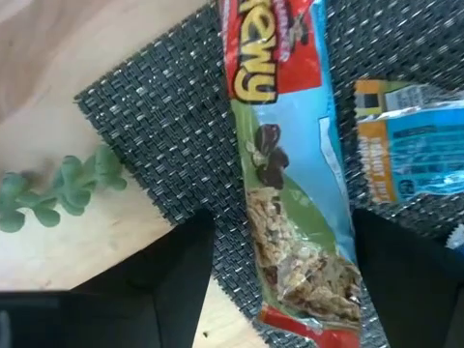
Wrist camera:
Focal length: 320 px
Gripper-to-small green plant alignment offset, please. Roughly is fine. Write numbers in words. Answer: Left: seven centimetres / up: two centimetres
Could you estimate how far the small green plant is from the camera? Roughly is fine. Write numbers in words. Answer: Ten centimetres
